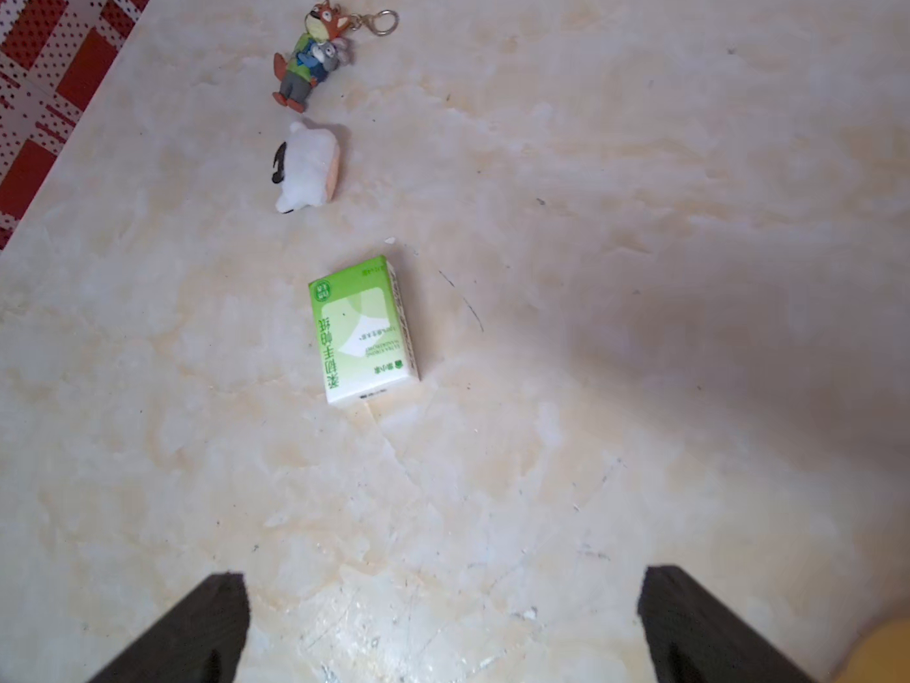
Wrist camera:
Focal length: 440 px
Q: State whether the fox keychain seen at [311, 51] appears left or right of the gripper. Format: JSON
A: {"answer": "left"}
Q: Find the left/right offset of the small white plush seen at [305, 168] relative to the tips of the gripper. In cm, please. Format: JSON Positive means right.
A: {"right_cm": -8.8}
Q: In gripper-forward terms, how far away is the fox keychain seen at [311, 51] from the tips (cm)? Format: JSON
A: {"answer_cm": 31.9}
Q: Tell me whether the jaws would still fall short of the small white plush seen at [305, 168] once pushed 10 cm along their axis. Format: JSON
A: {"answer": true}
